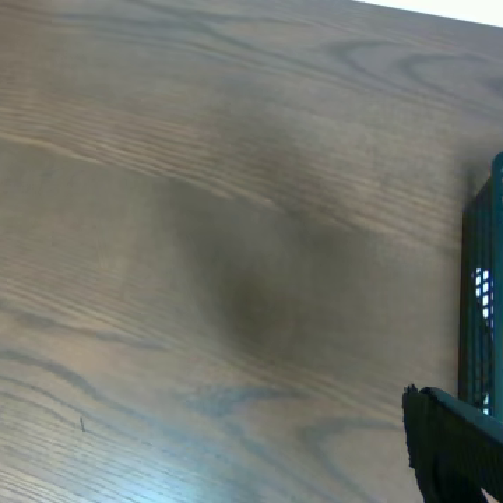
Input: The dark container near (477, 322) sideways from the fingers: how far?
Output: It's 262 mm right.
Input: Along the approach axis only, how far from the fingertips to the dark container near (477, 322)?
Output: 269 mm or so.
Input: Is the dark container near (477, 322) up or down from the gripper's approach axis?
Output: You'd move down.
